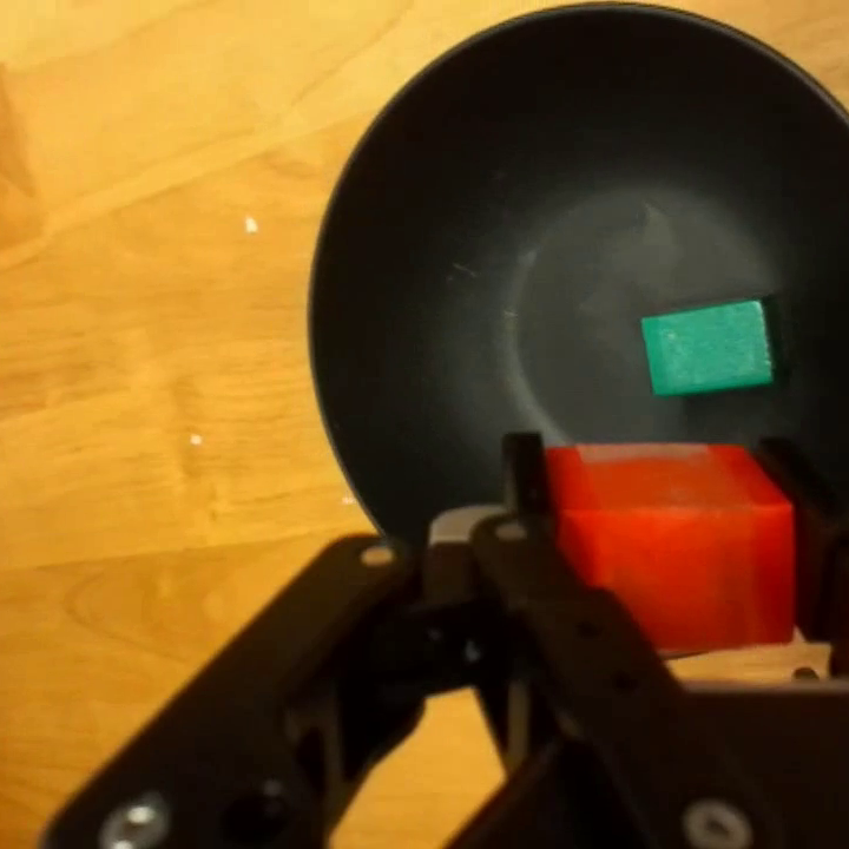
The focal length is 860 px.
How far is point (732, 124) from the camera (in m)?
0.24
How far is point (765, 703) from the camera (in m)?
0.09
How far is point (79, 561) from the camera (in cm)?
43.5
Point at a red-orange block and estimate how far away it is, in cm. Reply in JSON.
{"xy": [688, 565], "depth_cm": 13.4}
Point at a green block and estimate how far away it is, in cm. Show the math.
Pixel: (712, 349)
Edges: (648, 359), (770, 340)
Apparent size = √((770 − 648)² + (359 − 340)²) = 123 px
True size ≈ 3.7 cm
Distance = focal length × true size / apparent size = 860 × 3.7 / 123 = 25.9 cm
